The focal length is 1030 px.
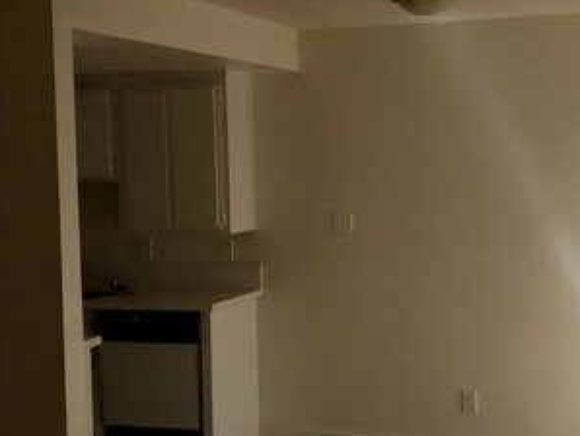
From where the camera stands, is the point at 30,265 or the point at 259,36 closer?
the point at 30,265

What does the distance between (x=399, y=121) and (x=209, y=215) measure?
1.13 metres

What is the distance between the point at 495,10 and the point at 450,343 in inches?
68.2

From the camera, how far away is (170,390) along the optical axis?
5396mm

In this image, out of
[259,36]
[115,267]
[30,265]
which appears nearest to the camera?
[30,265]

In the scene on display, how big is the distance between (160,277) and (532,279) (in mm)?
2114

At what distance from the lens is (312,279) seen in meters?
5.65

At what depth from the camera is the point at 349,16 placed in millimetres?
4970

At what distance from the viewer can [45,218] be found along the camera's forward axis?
361cm

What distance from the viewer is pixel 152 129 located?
561cm

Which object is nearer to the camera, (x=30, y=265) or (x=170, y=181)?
(x=30, y=265)

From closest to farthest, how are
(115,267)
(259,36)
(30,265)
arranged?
(30,265)
(259,36)
(115,267)

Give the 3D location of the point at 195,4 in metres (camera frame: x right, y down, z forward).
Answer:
(-0.40, -0.91, 4.46)

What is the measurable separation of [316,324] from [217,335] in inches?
23.6

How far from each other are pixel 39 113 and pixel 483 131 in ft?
8.01

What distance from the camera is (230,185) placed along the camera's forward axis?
5504 millimetres

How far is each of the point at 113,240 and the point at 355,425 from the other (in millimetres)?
1742

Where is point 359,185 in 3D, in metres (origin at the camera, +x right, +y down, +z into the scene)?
(0.37, -0.17, 5.48)

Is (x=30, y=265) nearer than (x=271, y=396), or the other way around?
(x=30, y=265)

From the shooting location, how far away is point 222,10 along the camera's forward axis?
472cm

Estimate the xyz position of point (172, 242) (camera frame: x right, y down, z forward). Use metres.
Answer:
(-0.66, 0.14, 5.90)

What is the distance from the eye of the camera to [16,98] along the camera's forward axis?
3.63m

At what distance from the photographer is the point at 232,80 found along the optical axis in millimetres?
5502
